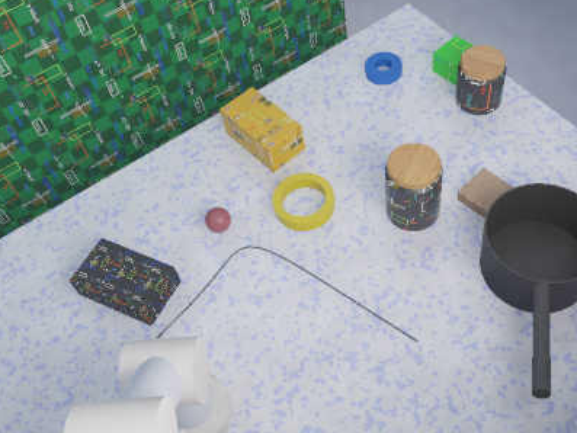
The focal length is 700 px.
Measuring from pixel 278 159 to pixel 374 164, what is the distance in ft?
0.544

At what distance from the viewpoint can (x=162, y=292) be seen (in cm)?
107.7

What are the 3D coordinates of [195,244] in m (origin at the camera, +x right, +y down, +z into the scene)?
(-0.152, 0.047, 1.159)

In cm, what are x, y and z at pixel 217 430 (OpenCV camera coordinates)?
(-9.5, 28.7, 94.3)

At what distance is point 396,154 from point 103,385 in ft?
1.804

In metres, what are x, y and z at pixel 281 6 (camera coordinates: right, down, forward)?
(-0.016, -0.476, 1.584)

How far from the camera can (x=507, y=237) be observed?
1083mm

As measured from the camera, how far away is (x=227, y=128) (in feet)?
4.161

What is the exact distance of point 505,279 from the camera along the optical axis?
3.207 feet

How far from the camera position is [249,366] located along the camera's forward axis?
1.023 meters

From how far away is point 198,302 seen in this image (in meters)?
1.096

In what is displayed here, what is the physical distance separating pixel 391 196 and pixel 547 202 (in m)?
0.237

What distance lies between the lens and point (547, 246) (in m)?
1.065

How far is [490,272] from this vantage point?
100.8 centimetres

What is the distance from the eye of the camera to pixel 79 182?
158.5 cm
